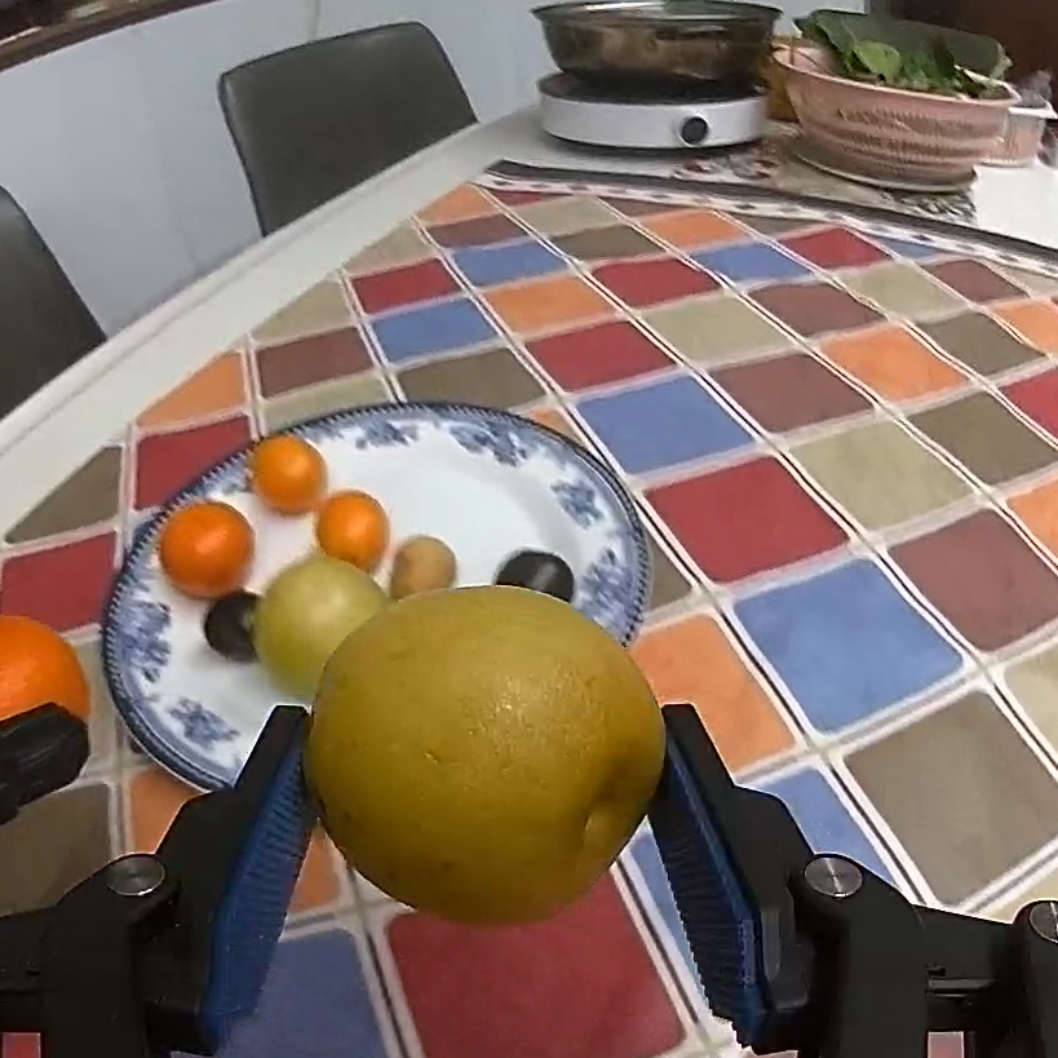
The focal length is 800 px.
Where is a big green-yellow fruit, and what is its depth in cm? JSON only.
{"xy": [487, 736], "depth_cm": 9.2}
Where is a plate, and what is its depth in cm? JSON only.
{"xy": [481, 479], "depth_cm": 35.4}
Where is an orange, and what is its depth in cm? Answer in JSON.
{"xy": [7, 667], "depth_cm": 14.1}
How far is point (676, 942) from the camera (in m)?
0.195
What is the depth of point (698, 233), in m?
0.565
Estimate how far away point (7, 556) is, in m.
0.361
